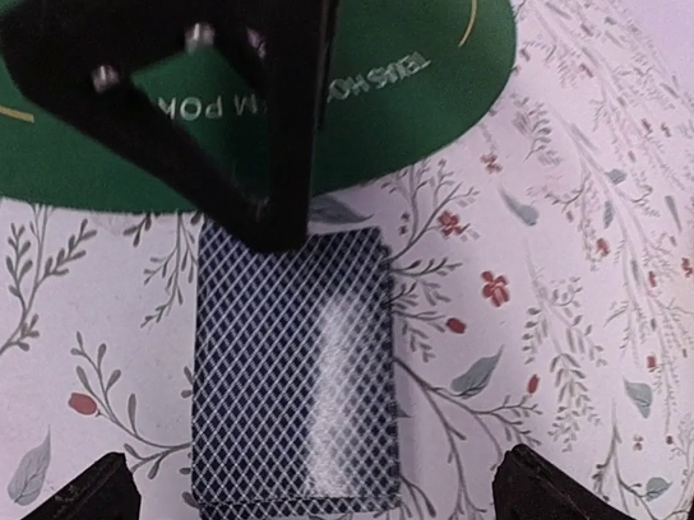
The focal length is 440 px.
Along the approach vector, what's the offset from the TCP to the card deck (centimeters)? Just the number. 3.4
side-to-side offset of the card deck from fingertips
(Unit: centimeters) 0.7 to the left
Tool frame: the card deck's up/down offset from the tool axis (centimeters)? 0.7 up
